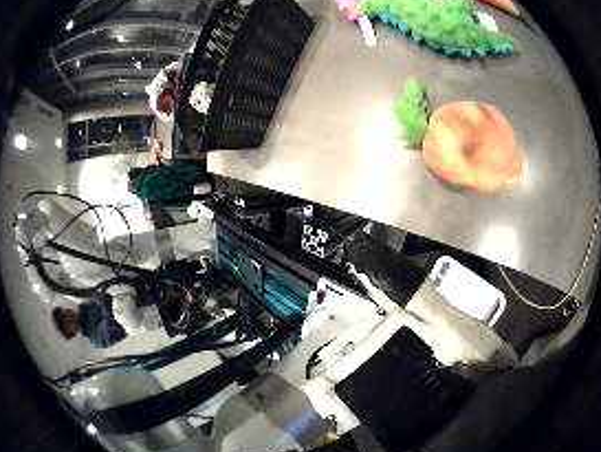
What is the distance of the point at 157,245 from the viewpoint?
13.59 inches

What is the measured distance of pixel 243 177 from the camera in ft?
1.350

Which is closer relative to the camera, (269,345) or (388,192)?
(388,192)

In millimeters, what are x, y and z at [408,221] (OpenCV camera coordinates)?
(143, -4, 196)

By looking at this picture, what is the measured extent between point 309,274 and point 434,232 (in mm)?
188

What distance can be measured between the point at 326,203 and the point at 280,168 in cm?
12.5

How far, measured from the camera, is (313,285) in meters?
0.260

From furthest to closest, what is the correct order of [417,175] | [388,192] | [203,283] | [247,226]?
[203,283] > [247,226] > [388,192] > [417,175]

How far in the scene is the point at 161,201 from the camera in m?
1.049

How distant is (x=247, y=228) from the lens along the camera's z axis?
375 mm

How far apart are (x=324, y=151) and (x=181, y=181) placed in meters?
2.328

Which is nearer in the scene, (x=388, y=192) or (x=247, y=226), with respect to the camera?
(x=388, y=192)

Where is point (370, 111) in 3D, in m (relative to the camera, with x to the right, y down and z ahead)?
(0.099, -0.158, 0.186)

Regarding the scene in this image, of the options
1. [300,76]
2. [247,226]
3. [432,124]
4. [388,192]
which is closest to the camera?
[432,124]

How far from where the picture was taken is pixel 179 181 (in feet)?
5.987

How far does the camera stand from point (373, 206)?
8.76 inches

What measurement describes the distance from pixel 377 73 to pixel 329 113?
0.322 ft

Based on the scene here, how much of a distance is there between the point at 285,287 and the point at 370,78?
0.380 meters

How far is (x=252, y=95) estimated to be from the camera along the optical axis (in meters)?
0.233

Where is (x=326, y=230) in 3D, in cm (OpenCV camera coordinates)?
(4.5, 0.8, 27.6)

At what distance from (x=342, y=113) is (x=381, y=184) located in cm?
12.4

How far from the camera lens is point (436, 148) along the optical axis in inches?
4.27

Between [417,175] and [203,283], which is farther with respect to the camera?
[203,283]
